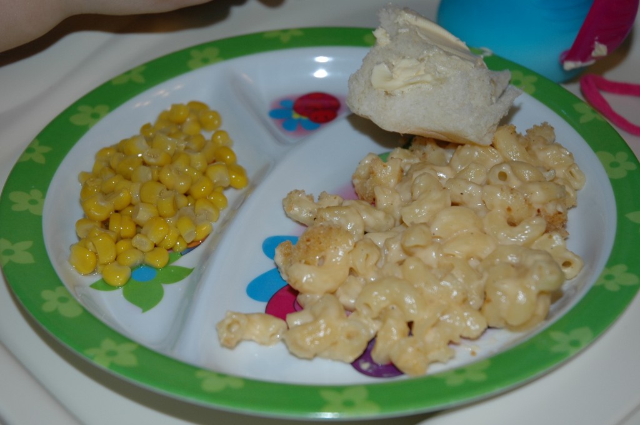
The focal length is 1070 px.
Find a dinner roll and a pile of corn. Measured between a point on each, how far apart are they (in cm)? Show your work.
Dinner roll: at (428, 83), depth: about 35.1 cm
Pile of corn: at (155, 193), depth: about 36.4 cm
Offset across the image: about 9.8 cm
Depth offset = 36.4 - 35.1 = 1.3 cm
Total distance = sqrt(offset across the image^2 + depth offset^2) = sqrt(9.8^2 + 1.3^2) = 9.9 cm
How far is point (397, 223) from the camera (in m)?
0.348
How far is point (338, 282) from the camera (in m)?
0.323
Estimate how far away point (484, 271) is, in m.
0.320
